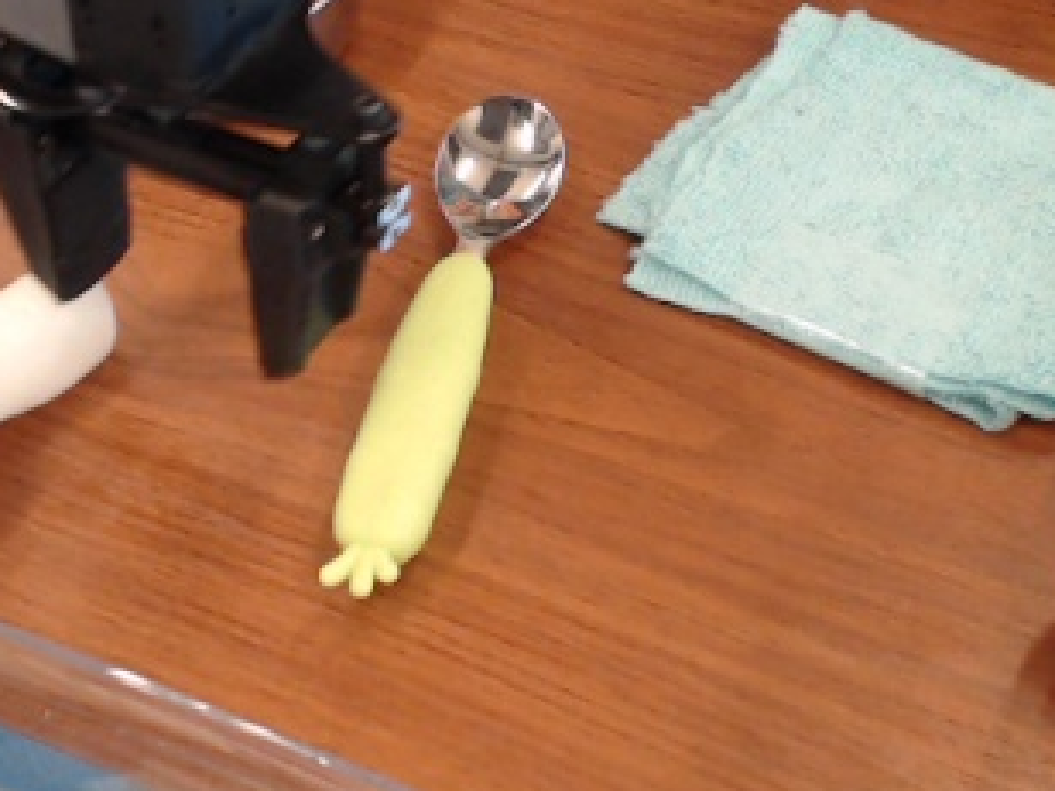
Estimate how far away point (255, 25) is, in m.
0.40
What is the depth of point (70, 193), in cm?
43.6
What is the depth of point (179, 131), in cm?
41.1
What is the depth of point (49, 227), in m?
0.43
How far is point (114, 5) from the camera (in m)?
0.38
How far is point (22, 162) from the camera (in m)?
0.42
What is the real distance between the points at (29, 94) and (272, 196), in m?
0.06
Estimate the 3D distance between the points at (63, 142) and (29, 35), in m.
0.03
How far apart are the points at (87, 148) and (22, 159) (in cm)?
2.2
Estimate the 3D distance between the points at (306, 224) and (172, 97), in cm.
3.4
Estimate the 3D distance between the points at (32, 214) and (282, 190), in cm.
6.8
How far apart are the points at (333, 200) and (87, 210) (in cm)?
7.4
